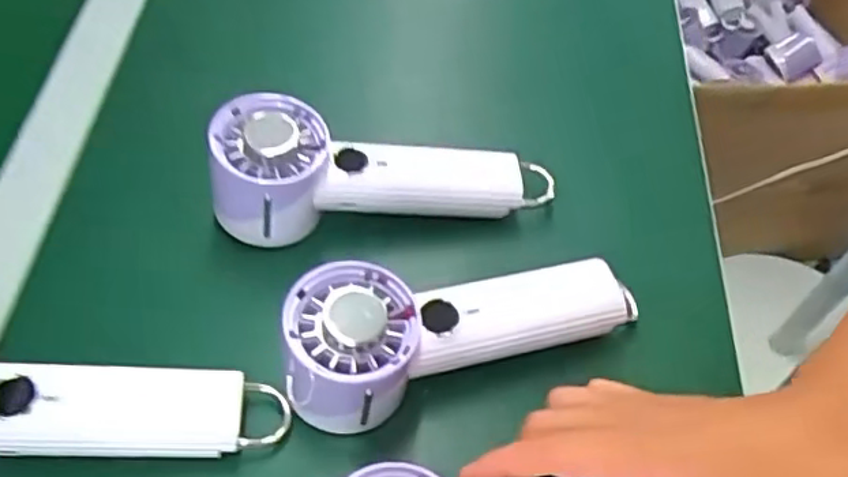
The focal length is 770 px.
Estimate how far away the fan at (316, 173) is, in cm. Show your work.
Opposite edges: (212, 209), (543, 166)
Real span ≈ 19.8 cm
Span in pixels = sqrt((543 - 212)^2 + (209 - 166)^2) = 334 px
Distance from the camera = focal length * real span / span in pixels = 770 * 19.8 / 334 = 45.6 cm
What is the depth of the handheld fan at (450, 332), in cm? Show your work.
Opposite edges: (285, 390), (605, 260)
Real span ≈ 17.2 cm
Span in pixels = sqrt((605 - 285)^2 + (390 - 260)^2) = 345 px
Distance from the camera = focal length * real span / span in pixels = 770 * 17.2 / 345 = 38.4 cm
